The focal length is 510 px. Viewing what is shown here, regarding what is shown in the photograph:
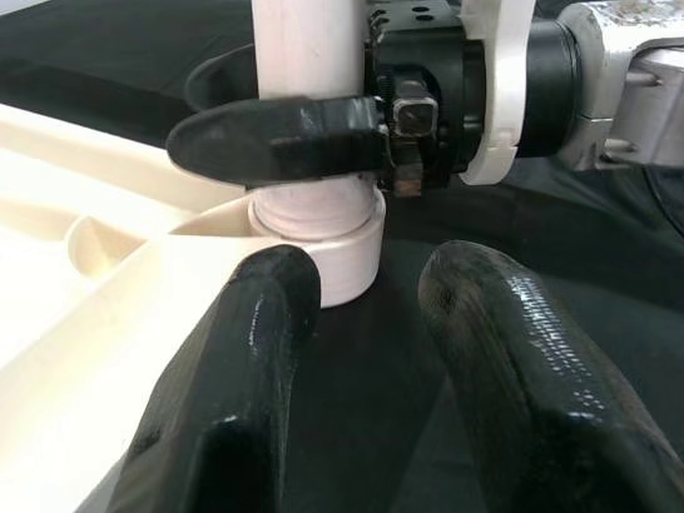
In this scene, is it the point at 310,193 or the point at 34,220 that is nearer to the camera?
the point at 310,193

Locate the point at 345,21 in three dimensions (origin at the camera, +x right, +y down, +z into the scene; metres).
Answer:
(0.001, -0.066, 0.140)

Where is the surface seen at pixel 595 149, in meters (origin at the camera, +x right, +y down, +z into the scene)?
(0.084, -0.036, 0.169)

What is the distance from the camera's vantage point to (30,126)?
22.3cm

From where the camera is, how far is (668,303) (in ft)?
0.644

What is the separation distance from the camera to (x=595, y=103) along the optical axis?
0.518 feet

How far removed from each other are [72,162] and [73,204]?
2.6 cm

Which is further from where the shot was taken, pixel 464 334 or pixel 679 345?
pixel 679 345

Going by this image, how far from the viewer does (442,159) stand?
0.164 m

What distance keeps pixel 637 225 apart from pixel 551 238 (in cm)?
4.0

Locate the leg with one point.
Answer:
(305, 14)

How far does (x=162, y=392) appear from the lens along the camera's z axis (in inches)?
2.48

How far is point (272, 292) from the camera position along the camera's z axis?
7.7 centimetres

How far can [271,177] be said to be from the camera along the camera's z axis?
143 mm

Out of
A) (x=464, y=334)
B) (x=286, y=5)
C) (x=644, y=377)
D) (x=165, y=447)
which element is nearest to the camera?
(x=165, y=447)

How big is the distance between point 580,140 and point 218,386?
0.153m

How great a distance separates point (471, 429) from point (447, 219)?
0.534ft

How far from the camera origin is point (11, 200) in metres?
0.211
